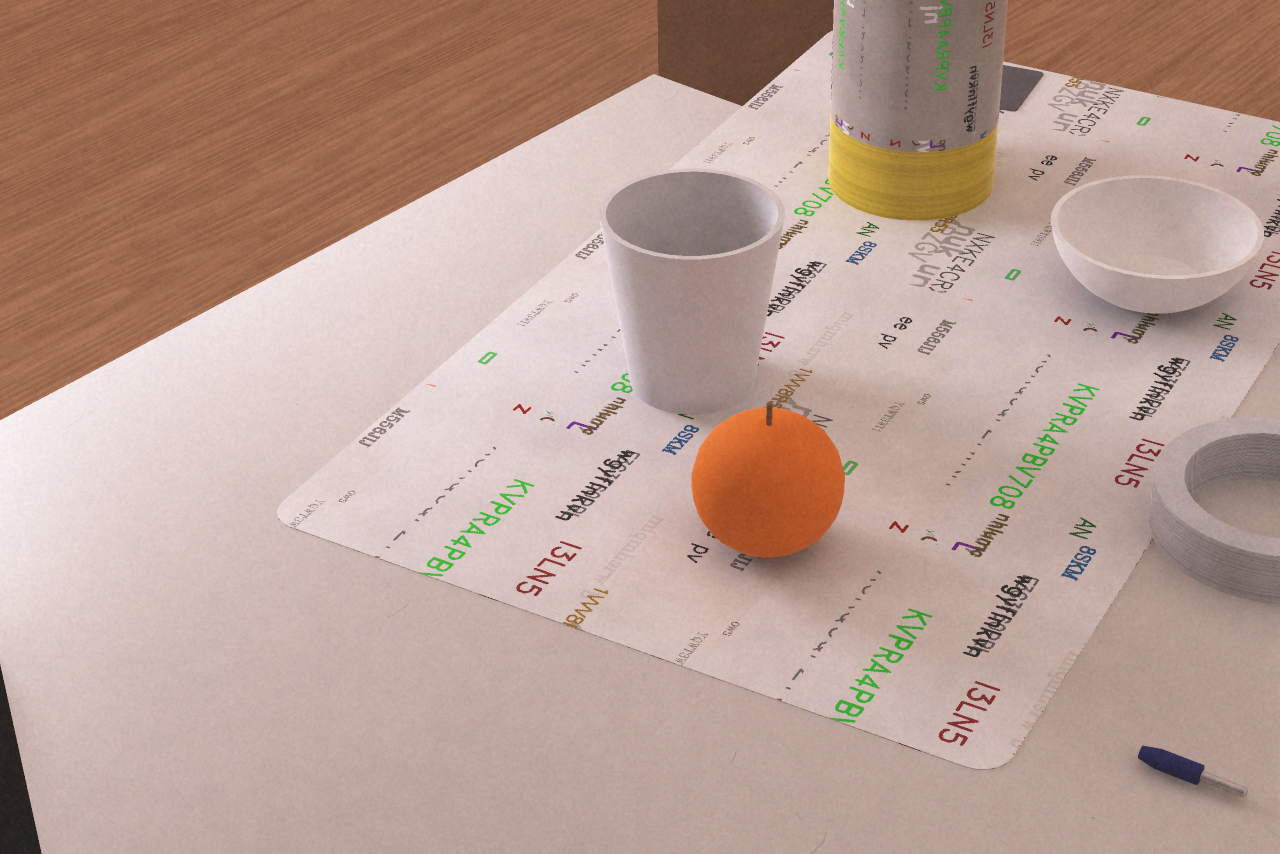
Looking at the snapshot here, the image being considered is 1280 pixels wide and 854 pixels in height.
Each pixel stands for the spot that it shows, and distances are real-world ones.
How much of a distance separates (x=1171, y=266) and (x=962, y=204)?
11.6cm

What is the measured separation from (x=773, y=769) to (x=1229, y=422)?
0.927ft

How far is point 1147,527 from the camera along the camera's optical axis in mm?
1006

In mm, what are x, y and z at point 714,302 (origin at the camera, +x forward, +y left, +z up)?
(1039, -33, 55)

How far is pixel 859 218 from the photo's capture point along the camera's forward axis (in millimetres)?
1230

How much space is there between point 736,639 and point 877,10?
374mm

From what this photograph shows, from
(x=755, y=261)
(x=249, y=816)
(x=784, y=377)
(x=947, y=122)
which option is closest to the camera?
(x=249, y=816)

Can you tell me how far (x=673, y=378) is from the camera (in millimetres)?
1069

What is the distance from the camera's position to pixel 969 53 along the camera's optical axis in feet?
3.870

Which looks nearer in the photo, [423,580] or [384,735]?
[384,735]

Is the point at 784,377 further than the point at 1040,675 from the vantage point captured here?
Yes

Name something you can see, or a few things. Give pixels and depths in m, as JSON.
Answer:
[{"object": "plug", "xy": [1186, 769], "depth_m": 0.872}]

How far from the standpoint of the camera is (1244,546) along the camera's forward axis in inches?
37.57

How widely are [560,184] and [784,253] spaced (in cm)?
14.0

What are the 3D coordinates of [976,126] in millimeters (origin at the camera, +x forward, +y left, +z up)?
(1208, -172, 154)

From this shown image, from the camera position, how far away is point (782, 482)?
0.955 metres

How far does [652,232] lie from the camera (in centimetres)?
109.5

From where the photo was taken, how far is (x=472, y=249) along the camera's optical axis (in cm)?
121.1
